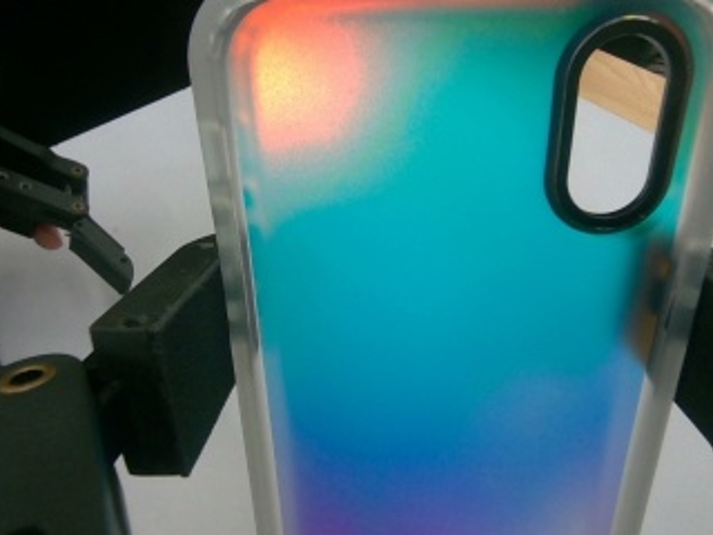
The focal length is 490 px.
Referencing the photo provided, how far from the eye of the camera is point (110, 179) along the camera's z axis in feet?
1.41

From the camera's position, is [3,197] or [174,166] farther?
[174,166]

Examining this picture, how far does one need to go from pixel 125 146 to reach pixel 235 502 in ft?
1.13

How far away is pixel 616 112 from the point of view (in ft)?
1.32

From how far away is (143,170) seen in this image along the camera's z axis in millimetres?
430

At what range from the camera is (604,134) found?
14.13 inches

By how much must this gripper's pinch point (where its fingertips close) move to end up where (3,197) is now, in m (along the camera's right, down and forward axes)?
(-0.188, -0.040, 0.137)

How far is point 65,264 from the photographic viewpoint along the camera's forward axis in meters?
0.37

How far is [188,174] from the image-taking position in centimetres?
41.6

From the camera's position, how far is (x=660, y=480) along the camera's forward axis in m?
0.21

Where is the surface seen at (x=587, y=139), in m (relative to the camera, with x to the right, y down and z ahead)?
(0.179, -0.099, 0.359)

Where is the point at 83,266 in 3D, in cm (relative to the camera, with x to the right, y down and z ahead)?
(-19.6, -0.1, 37.0)

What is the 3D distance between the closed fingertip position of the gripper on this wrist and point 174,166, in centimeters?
37.1

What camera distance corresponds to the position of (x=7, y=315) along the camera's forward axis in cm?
35.3

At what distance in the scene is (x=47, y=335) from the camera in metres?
0.34

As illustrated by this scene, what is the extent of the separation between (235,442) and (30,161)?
17.6cm

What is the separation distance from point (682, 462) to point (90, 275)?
1.254 ft

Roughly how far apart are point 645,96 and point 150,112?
462mm

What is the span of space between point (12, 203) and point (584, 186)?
33.9 cm

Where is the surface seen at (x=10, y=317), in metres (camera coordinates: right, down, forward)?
(-0.234, 0.034, 0.351)

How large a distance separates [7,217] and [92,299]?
0.298 ft
